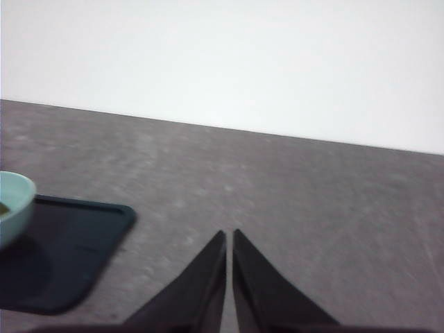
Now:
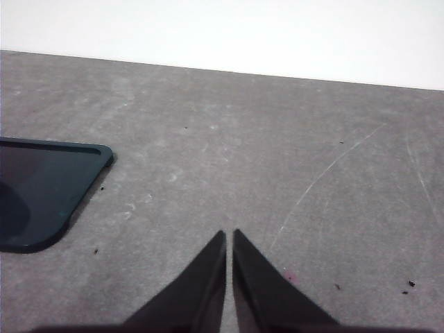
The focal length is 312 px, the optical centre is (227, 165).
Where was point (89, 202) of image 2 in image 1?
[111, 264]
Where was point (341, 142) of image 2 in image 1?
[351, 209]
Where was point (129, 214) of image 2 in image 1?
[147, 278]
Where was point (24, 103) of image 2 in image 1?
[57, 159]
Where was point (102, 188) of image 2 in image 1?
[123, 250]
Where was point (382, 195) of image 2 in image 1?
[390, 269]
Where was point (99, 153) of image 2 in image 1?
[122, 214]
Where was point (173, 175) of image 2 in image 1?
[190, 238]
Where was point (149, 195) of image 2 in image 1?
[166, 259]
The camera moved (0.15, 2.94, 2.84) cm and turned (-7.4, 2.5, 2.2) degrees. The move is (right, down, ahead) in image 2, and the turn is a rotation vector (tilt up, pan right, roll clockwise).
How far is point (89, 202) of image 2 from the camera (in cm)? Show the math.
Same point in image 1: (111, 264)
Lens distortion: small
Without the rotation = (111, 264) rotated by (7.4, -2.5, -2.2) degrees = (102, 227)
Disparity in y = 227 − 202 = 25 px
Pixels from centre = 227 − 165 = 62 px
Depth = (focal length × move down − pixels from centre × move ahead) ÷ disparity = (312 × 2.94 − 62 × 2.84) ÷ 25 = (917.28 − 176.08) ÷ 25 = 741.2 ÷ 25 = 29.6 cm
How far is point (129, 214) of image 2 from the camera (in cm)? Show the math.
Same point in image 1: (147, 278)
Lens distortion: small
Without the rotation = (147, 278) rotated by (7.4, -2.5, -2.2) degrees = (139, 238)
Disparity in y = 238 − 214 = 24 px
Pixels from centre = 238 − 165 = 73 px
Depth = (focal length × move down − pixels from centre × move ahead) ÷ disparity = (312 × 2.94 − 73 × 2.84) ÷ 24 = (917.28 − 207.32) ÷ 24 = 709.96 ÷ 24 = 29.6 cm
